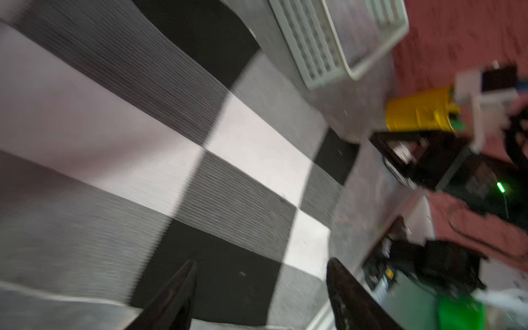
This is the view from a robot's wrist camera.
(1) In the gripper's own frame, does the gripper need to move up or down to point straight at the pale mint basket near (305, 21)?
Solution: Up
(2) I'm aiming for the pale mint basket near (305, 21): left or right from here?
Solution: Right
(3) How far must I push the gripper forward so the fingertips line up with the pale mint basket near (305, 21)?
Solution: About 0.246 m
